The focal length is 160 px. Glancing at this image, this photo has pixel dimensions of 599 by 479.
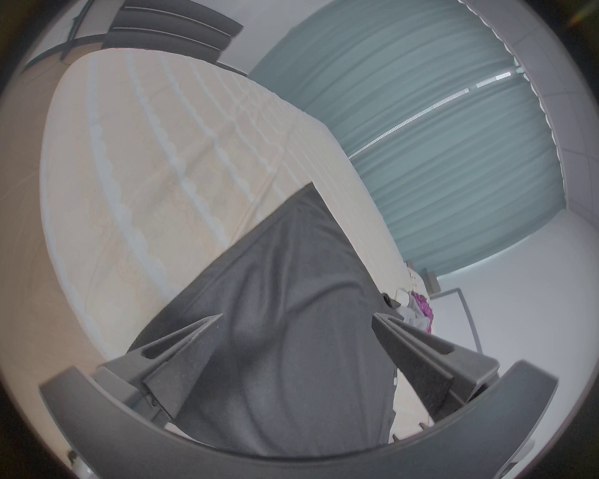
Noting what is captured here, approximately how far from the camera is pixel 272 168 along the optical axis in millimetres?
283

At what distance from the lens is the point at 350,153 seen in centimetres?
147.1

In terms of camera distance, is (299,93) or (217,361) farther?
(299,93)

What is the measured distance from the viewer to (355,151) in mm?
1439

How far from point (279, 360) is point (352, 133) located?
5.842ft

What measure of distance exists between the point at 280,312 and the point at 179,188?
180 millimetres

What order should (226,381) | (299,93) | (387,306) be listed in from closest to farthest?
(226,381) → (387,306) → (299,93)

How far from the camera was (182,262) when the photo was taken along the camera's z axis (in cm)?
12.7

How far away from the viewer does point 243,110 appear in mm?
300

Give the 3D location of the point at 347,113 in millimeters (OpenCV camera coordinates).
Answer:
(475, -1232, 1303)

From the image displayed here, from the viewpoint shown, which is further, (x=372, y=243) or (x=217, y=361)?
(x=372, y=243)

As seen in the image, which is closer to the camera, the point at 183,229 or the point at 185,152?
the point at 183,229

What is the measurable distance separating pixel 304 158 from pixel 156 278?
0.439m

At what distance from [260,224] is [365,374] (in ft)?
1.158

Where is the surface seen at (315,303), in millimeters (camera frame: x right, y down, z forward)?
(24, 96, 231)

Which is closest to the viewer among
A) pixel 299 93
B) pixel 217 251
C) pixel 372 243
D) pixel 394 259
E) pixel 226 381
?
pixel 226 381

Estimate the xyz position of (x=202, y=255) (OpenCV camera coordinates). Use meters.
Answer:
(-0.095, 0.016, 0.144)

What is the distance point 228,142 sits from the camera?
0.227 metres

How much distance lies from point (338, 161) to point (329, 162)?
183 millimetres

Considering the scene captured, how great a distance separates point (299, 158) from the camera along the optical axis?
402 mm

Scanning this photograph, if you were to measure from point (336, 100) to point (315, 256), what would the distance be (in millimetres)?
1774

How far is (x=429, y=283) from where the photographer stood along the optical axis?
150.1 cm

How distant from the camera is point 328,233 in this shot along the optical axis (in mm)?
345
